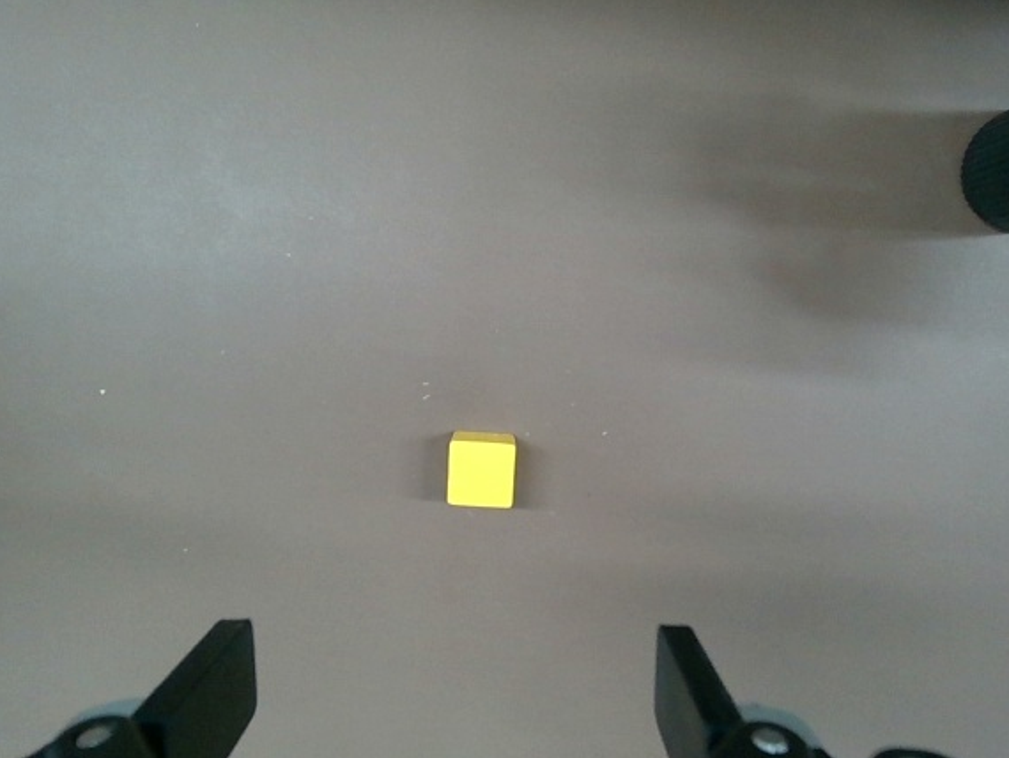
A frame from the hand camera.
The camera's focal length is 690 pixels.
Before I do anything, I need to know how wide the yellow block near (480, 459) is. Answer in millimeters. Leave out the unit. 49
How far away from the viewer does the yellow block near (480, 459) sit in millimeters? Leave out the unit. 518
